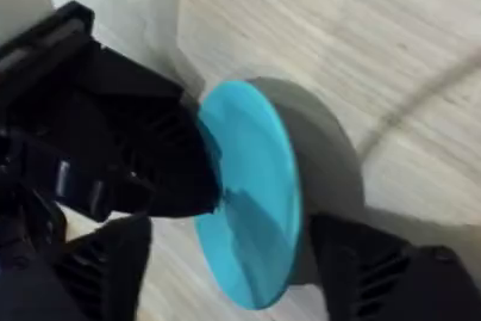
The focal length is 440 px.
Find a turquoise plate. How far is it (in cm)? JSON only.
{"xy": [251, 207], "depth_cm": 21.9}
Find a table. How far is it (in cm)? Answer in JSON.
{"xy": [437, 105], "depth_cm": 17.0}
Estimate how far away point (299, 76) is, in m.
0.208
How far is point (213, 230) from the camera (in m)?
0.257
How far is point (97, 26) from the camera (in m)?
0.306
